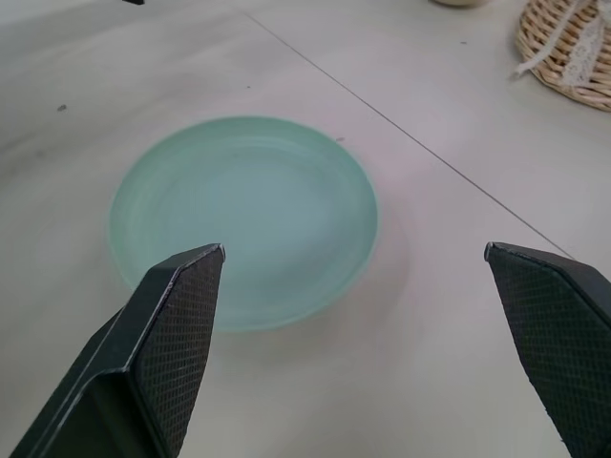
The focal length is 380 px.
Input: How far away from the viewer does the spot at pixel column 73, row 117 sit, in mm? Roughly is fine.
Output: 357 mm
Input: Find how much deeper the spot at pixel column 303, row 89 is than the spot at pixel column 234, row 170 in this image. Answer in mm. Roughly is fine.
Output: 79 mm
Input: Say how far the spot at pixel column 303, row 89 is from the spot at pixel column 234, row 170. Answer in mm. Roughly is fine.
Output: 140 mm
